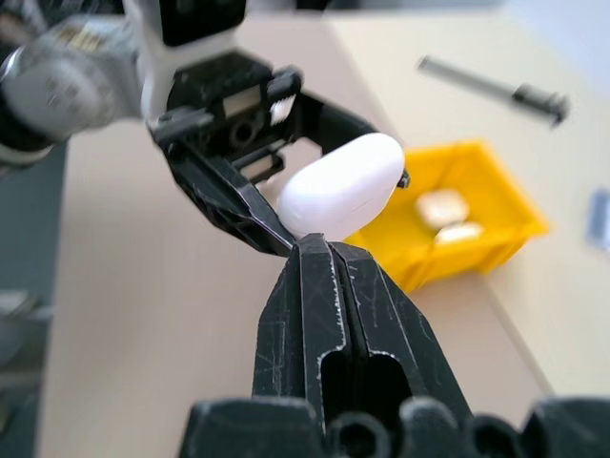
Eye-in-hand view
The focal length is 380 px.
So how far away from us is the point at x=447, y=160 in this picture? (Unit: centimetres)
Its depth is about 36.8 cm.
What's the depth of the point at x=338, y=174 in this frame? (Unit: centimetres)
12.8 cm from the camera.
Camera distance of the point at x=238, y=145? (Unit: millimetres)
Roughly 176 mm.
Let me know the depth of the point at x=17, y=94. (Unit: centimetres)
22.0 cm.
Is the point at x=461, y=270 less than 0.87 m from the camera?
Yes.
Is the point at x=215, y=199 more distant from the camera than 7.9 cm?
Yes.
